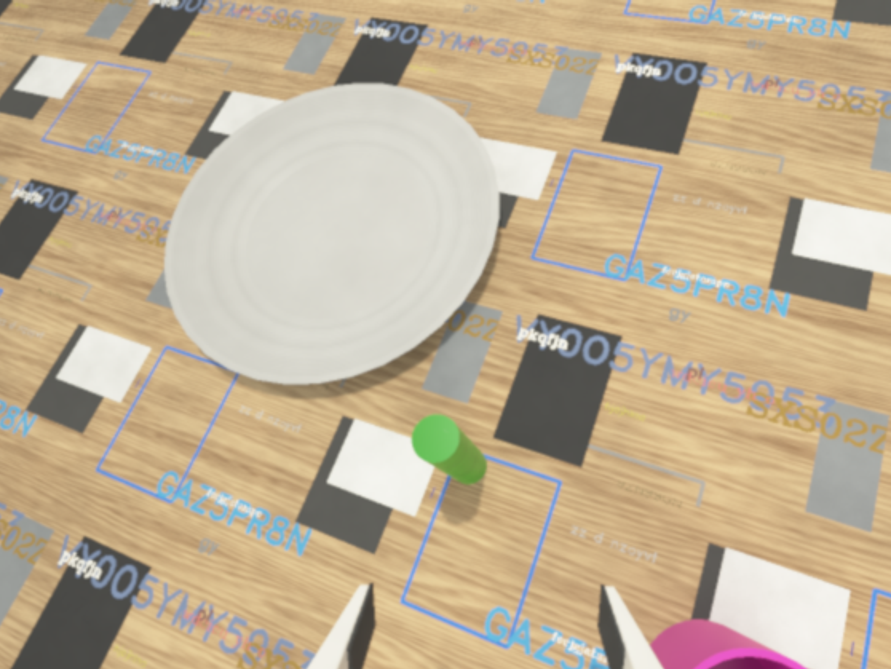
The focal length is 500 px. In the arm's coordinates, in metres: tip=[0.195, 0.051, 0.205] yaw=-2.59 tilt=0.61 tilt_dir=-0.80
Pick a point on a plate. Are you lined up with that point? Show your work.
Plate: at (331, 233)
Going straight down, the gripper lands at: (524, 578)
Offset right in the image ≈ -0.149 m
Offset up in the image ≈ 0.250 m
Image right, in the arm's axes = (cos(yaw), sin(yaw)) = (cos(-2.59), sin(-2.59)) = (-0.852, -0.524)
Image up, in the arm's axes = (-sin(yaw), cos(yaw)) = (0.524, -0.852)
Move = offset right * image right + offset up * image up = -0.149 * (-0.852, -0.524) + 0.250 * (0.524, -0.852) = (0.258, -0.135) m
Goal = tip + move = (0.195, 0.051) + (0.258, -0.135) = (0.453, -0.084) m
Length of the move = sqrt(0.258^2 + (-0.135)^2) = 0.291 m
Lined up (within 0.02 m)? 0.291 >= 0.02, so no
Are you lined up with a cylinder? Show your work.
Cylinder: at (447, 449)
Going straight down, the gripper lands at: (524, 578)
Offset right in the image ≈ -0.029 m
Offset up in the image ≈ 0.062 m
Image right, in the arm's axes = (cos(yaw), sin(yaw)) = (cos(-2.59), sin(-2.59)) = (-0.852, -0.524)
Image up, in the arm's axes = (-sin(yaw), cos(yaw)) = (0.524, -0.852)
Move = offset right * image right + offset up * image up = -0.029 * (-0.852, -0.524) + 0.062 * (0.524, -0.852) = (0.057, -0.038) m
Goal = tip + move = (0.195, 0.051) + (0.057, -0.038) = (0.252, 0.013) m
Length of the move = sqrt(0.057^2 + (-0.038)^2) = 0.069 m
Lined up (within 0.02 m)? 0.069 >= 0.02, so no
